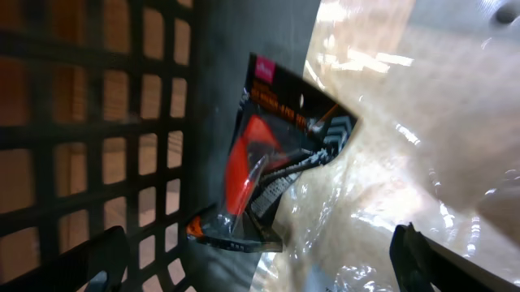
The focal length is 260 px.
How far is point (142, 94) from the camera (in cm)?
15.3
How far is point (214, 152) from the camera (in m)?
0.202
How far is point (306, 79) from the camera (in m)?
0.159
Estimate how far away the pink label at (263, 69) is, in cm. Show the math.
Real size ~ 1.2 cm
Opposite edges: (262, 79), (266, 59)
Size in the image = sqrt((266 - 262)**2 + (79 - 59)**2) = 20 px
Depth = focal length * real size / size in the image = 260 * 1.2 / 20 = 15.6 cm
